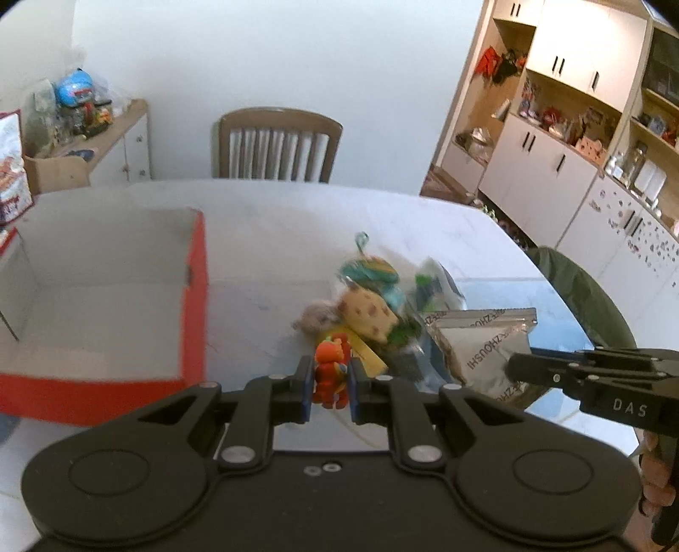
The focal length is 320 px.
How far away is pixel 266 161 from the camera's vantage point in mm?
1122

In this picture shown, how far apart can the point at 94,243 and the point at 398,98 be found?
1265 millimetres

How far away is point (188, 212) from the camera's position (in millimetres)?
316

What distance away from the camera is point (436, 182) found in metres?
2.816

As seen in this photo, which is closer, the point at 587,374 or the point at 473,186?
the point at 587,374

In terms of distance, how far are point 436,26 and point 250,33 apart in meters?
0.743

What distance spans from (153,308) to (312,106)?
107.1 centimetres

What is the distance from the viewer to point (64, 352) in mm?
263

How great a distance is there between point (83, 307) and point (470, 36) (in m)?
1.592

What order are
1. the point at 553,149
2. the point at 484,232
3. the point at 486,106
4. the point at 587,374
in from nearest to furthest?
the point at 587,374 → the point at 484,232 → the point at 553,149 → the point at 486,106

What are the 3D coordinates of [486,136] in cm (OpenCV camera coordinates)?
(141.7, -142.2, 244.1)

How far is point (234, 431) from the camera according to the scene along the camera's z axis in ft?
0.219

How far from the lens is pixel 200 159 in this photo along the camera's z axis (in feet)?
3.697

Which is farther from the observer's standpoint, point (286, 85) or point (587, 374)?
point (286, 85)

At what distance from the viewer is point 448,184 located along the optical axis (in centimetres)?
288.0

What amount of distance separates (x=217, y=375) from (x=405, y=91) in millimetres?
1310

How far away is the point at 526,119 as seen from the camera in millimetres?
1937

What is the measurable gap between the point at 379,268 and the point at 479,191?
8.702ft

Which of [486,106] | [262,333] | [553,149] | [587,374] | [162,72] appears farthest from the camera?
[486,106]

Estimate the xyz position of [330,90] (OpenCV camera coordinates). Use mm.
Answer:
(-12, -778, 1067)

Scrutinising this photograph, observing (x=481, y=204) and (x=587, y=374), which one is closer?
(x=587, y=374)

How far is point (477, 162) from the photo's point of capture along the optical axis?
251.8 centimetres

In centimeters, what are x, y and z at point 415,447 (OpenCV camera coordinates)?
(1.8, 3.4, 6.2)
